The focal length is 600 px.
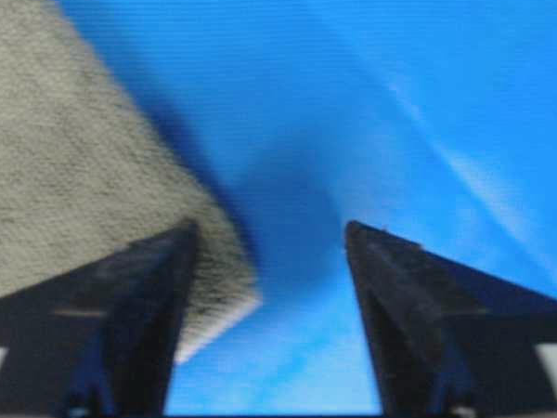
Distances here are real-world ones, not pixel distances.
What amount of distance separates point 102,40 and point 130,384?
3.85 inches

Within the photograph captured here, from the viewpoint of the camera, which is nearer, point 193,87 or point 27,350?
point 27,350

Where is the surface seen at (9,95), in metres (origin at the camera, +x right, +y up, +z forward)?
(-0.069, 0.029, 0.154)

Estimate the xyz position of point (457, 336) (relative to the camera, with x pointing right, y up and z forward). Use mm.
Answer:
(24, -18, 83)

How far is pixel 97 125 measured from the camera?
15.8 centimetres

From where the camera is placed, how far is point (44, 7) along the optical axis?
0.503ft

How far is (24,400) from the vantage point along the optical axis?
77 mm

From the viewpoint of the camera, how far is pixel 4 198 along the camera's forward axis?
15.5cm

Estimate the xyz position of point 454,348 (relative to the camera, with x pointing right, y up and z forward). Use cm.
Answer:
(2.4, -1.9, 8.2)

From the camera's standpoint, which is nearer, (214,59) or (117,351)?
(117,351)

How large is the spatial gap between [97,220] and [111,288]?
0.061 meters

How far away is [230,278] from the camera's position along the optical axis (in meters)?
0.170

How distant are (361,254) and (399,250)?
0.011 m

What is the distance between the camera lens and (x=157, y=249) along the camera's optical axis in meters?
0.129

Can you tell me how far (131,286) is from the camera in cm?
10.4

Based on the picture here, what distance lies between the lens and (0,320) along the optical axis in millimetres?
86

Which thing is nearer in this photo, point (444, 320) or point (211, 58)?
point (444, 320)

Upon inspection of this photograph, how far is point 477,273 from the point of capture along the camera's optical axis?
0.110m

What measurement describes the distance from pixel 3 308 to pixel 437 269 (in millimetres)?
75

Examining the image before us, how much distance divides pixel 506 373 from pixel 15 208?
0.417ft

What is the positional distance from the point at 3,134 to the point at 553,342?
0.135 meters
